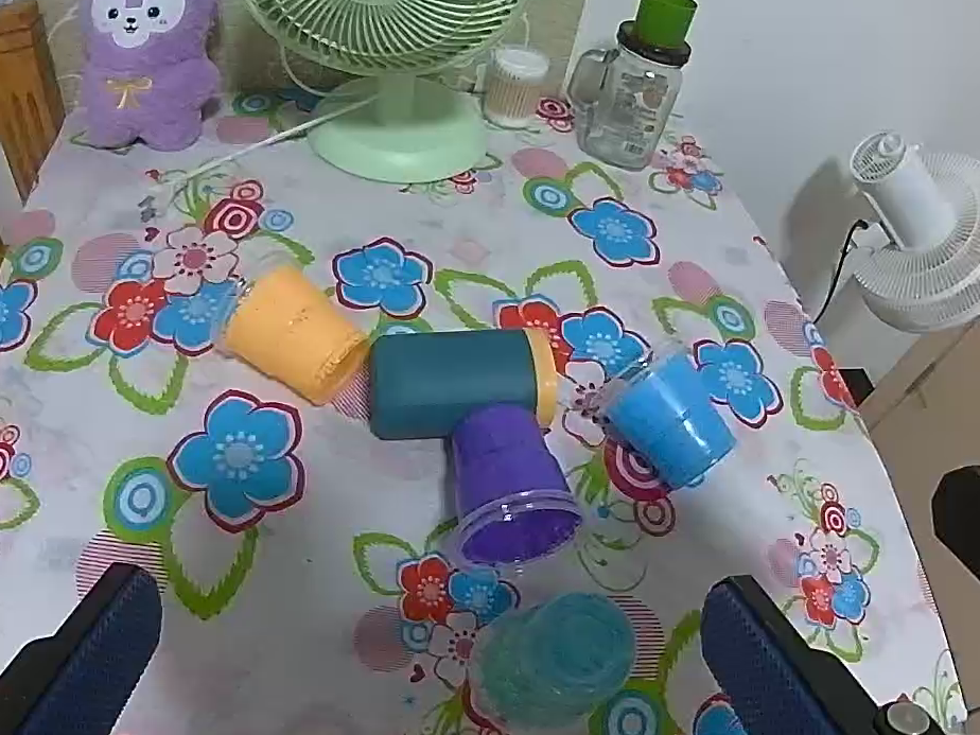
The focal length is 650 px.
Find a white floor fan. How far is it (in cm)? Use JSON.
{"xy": [933, 235], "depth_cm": 65.9}
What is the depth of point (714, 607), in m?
0.10
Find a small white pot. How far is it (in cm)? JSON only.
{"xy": [514, 86], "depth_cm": 59.7}
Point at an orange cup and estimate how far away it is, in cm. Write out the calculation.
Position in the image: (296, 333)
Endpoints: (273, 378), (325, 294)
Size in the image = √((325 - 273)² + (378 - 294)²) = 99 px
Real size ≈ 6.1 cm
Distance = focal length × real size / size in the image = 650 × 6.1 / 99 = 40.1 cm
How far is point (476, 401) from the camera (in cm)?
37.9
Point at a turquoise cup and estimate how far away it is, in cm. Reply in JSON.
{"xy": [557, 658], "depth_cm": 26.5}
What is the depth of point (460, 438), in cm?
37.3
